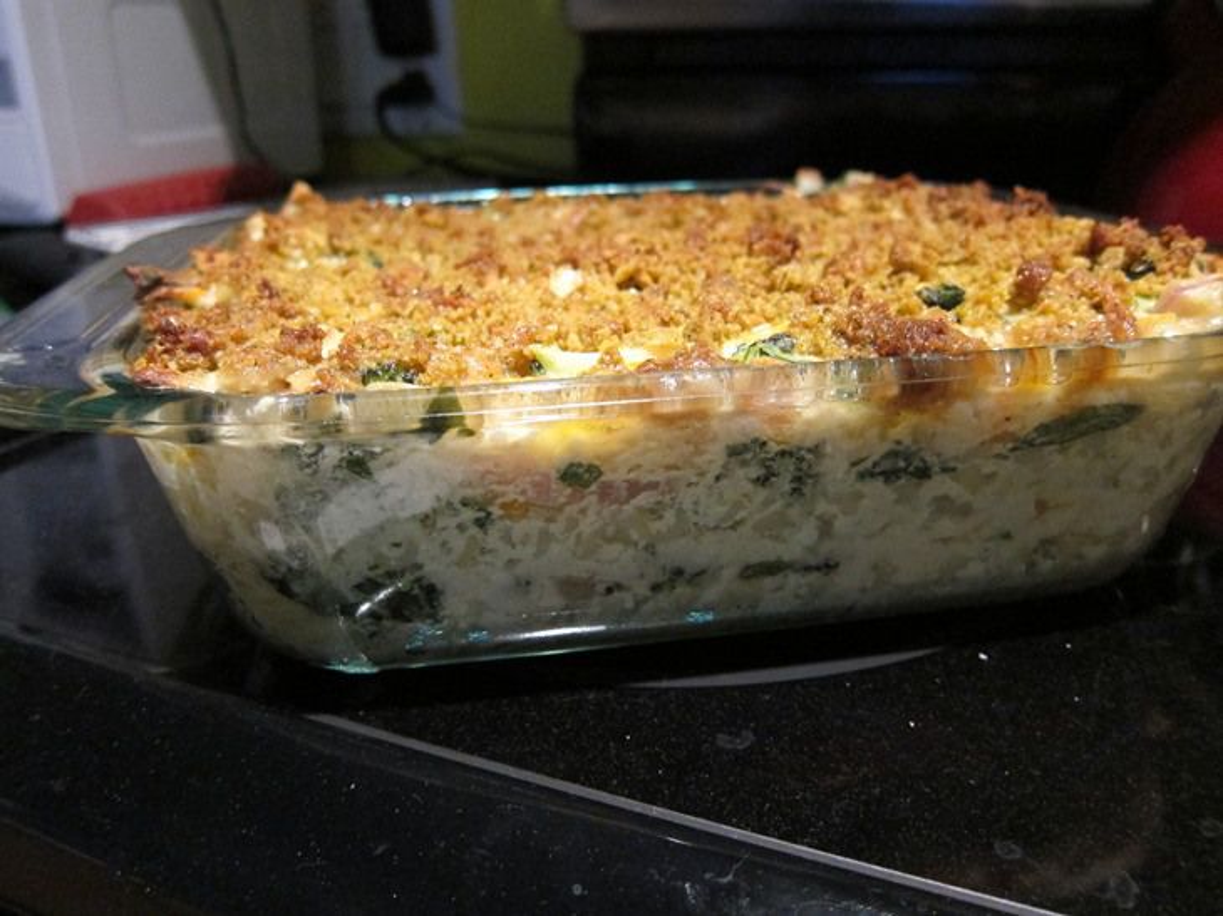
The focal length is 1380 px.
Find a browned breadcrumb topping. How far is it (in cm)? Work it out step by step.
Pixel: (640, 287)
Opposite edges: (146, 312), (1218, 262)
Size in the image = sqrt((1218 - 146)**2 + (312 - 262)**2) = 1073 px
Physical size ~ 21.0 cm
Depth = focal length * physical size / size in the image = 1380 * 21.0 / 1073 = 27.0 cm
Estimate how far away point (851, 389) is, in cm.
22.6
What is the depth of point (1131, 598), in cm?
26.2
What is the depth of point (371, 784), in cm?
22.0
